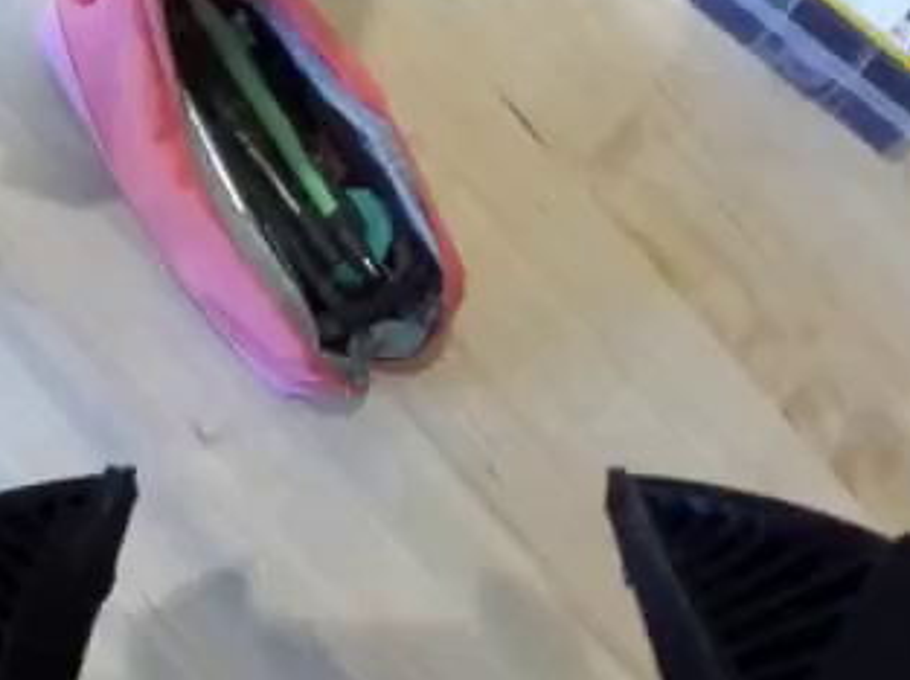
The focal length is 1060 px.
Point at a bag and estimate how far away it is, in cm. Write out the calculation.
Location: (120, 108)
Edge pixels: (126, 197), (362, 65)
Size in the image = sqrt((362 - 126)^2 + (197 - 65)^2) = 270 px
True size ≈ 11.2 cm
Depth = focal length * true size / size in the image = 1060 * 11.2 / 270 = 44.0 cm
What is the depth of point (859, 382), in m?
0.505
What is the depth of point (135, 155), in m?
0.424
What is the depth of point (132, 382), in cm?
46.7
